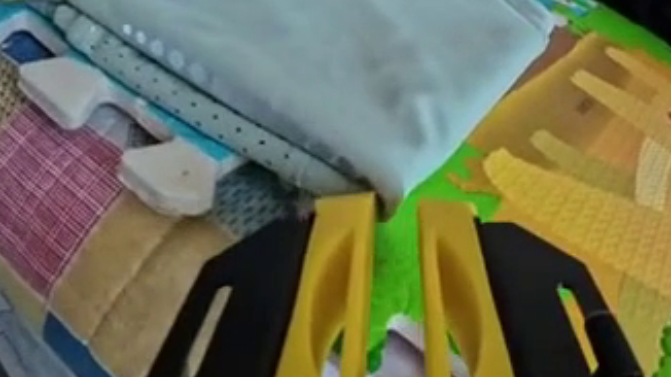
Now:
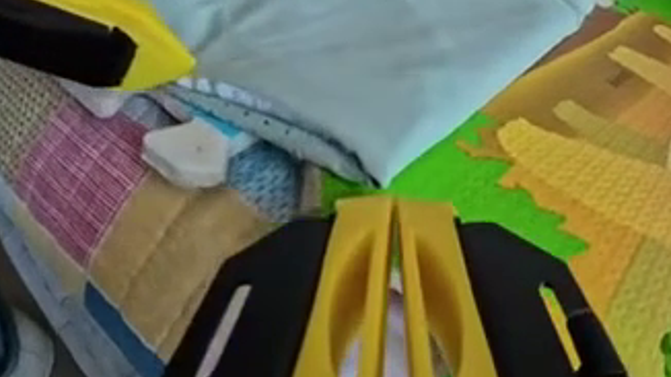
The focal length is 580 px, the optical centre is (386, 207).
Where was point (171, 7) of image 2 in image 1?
[144, 9]
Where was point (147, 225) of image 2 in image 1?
[120, 255]
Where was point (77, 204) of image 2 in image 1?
[35, 226]
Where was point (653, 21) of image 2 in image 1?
[604, 43]
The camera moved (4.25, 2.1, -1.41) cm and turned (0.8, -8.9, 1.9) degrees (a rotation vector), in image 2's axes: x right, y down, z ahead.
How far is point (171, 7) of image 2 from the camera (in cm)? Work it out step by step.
In image 1: (144, 9)
Lens distortion: too large to triangulate
Estimated depth: about 34.3 cm
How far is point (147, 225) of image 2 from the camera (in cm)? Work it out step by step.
In image 1: (120, 255)
Lens distortion: too large to triangulate
Estimated depth: about 29.7 cm
